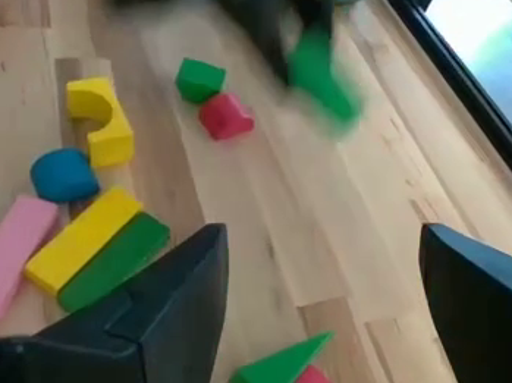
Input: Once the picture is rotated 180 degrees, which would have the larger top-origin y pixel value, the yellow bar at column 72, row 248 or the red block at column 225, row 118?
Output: The red block.
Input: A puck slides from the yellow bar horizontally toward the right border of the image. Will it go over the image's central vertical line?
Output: Yes.
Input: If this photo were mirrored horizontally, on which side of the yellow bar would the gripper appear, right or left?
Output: Left.
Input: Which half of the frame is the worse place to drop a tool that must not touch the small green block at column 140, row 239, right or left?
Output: Left.
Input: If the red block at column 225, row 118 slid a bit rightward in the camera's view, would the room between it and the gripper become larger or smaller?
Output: Smaller.
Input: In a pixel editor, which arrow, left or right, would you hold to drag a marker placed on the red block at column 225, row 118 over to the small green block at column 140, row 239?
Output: Left.
